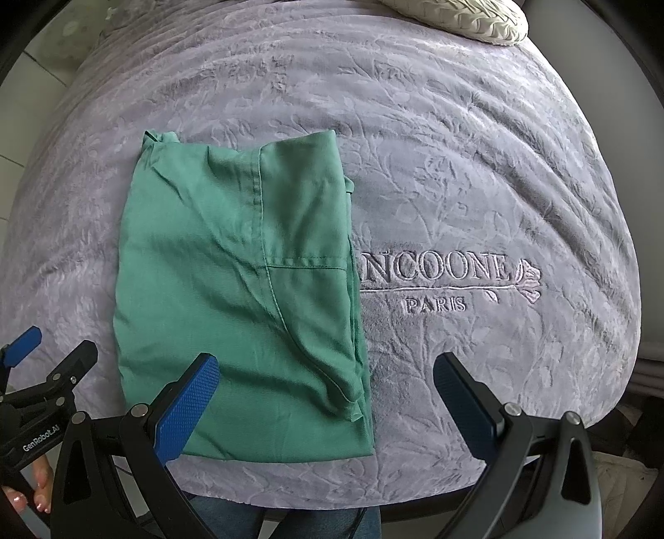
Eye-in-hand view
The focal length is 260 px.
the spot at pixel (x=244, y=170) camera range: 21.0 cm
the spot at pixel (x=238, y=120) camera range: 26.2 cm
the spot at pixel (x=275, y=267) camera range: 19.2 cm
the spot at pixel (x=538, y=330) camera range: 20.1 cm
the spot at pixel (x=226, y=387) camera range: 18.6 cm
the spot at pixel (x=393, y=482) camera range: 17.7 cm
